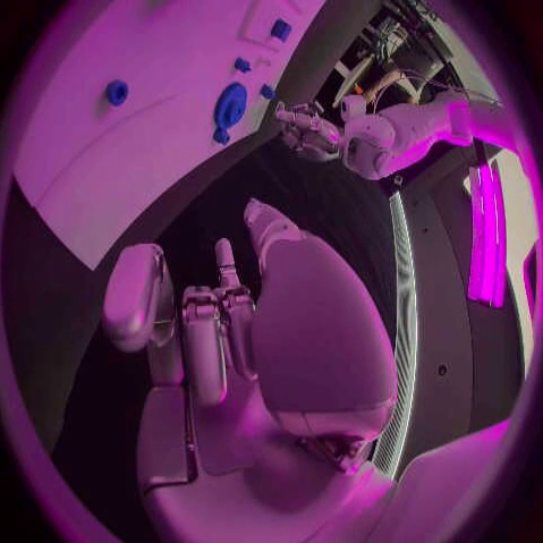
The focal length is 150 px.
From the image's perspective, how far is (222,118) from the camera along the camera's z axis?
6.52 inches

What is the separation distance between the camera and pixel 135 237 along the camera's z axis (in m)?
0.168

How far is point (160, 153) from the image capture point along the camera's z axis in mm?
125

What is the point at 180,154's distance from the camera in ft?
0.519

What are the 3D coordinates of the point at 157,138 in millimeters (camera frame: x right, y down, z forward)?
(-118, -111, 107)

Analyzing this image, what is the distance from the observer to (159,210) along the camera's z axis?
0.646 feet

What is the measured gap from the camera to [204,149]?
19.7cm

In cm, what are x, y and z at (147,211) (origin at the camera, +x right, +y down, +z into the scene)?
(-17.8, -7.0, 17.0)

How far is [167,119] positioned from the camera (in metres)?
0.103

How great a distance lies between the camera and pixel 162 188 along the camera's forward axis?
0.545 feet

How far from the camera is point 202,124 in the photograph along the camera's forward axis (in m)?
0.154
